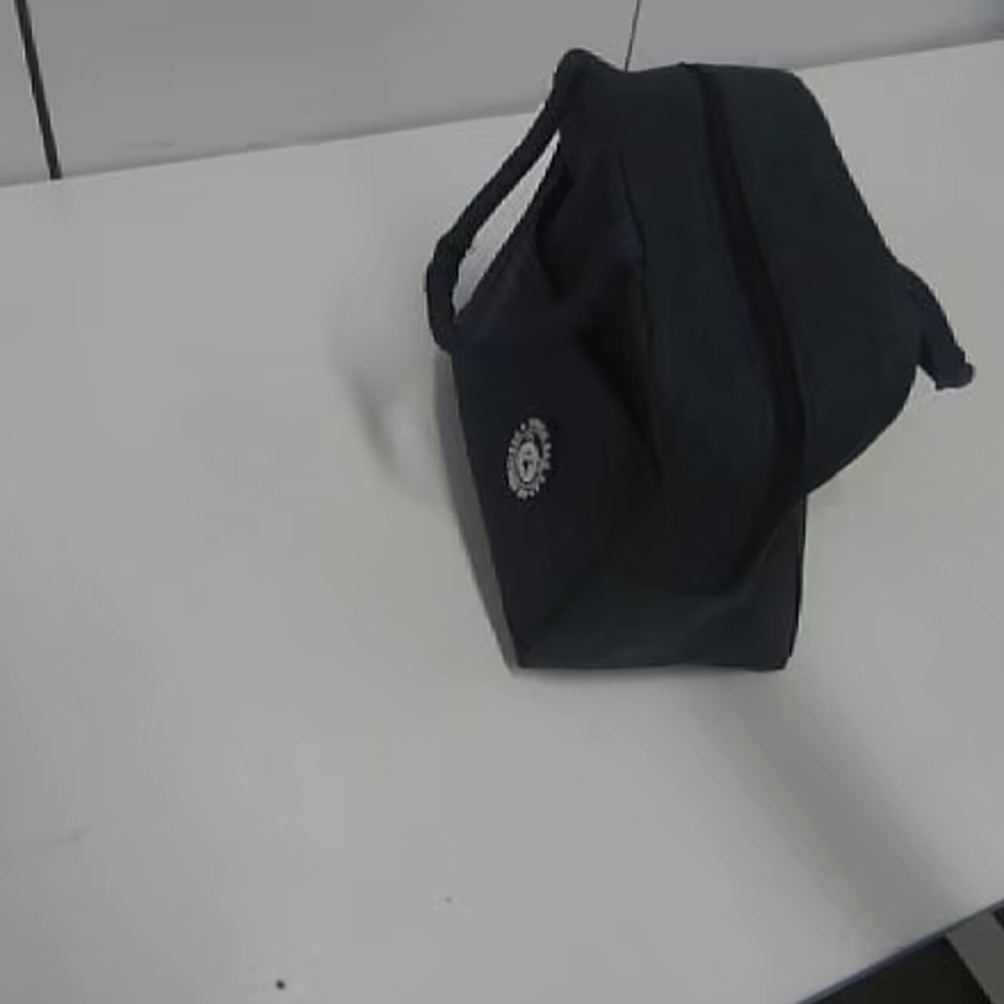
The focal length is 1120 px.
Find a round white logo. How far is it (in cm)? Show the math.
Location: (530, 457)
Endpoints: (528, 420), (528, 498)
Apparent size = 498 - 420 = 78 px
True size ≈ 3.1 cm
Distance = focal length · true size / apparent size = 1120 · 3.1 / 78 = 44.5 cm
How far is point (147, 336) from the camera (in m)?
0.56
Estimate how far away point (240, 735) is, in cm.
41.8
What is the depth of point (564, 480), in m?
0.42
